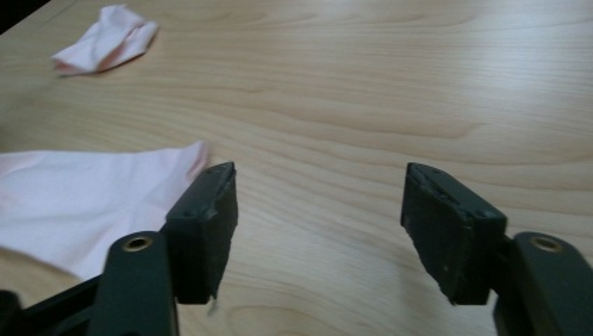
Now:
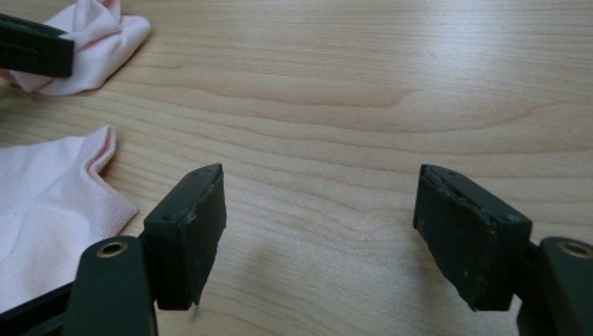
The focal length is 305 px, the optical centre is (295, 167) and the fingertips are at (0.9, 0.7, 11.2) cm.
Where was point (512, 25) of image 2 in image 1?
[583, 63]
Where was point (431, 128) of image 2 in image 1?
[500, 161]
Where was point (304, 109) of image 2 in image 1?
[374, 136]
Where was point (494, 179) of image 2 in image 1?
[563, 215]
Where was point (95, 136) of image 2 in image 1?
[190, 149]
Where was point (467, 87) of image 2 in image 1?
[538, 123]
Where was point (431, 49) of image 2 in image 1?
[500, 85]
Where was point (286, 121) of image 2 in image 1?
[357, 146]
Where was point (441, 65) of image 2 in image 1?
[511, 100]
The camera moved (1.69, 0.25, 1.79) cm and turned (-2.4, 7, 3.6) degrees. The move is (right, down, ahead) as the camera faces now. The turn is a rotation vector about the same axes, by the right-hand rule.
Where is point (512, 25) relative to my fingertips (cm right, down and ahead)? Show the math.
In image 1: (583, 63)
Lens distortion: small
Without the rotation = (583, 63) rotated by (2.4, -7, -3.6) degrees = (517, 44)
Disparity in y = 44 - 25 = 19 px
Pixels from centre = 44 - 167 = -123 px
Depth = (focal length × move down - pixels from centre × move ahead) / disparity = (305 × 0.25 - (-123) × 1.79) / 19 = (76.25 - (-220.17)) / 19 = 296.42 / 19 = 15.6 cm
Right of the camera = (x - centre x) × depth / focal length = (512 - 295) × 15.6 / 305 = 11.1 cm
Down from the camera = (y - centre y) × depth / focal length = (25 - 167) × 15.6 / 305 = -7.3 cm
From the fingertips = (right, down, depth) - fingertips = (11.1, -7.3, 15.6) - (0.9, 0.7, 11.2) = (10.2, -8.0, 4.4) cm
Would closing now pinch that exact spot? no
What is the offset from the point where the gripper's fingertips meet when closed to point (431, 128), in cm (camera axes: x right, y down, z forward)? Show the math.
In image 1: (500, 161)
Lens distortion: small, but the point shifts too little to triangulate reliably
Estimated depth ≈ 13.0 cm
Right of the camera = (x - centre x) × depth / focal length = (431 - 295) × 13.0 / 305 = 5.8 cm
Down from the camera = (y - centre y) × depth / focal length = (128 - 167) × 13.0 / 305 = -1.7 cm
From the fingertips = (right, down, depth) - fingertips = (5.8, -1.7, 13.0) - (0.9, 0.7, 11.2) = (4.9, -2.4, 1.8) cm
Would closing now pinch that exact spot? no
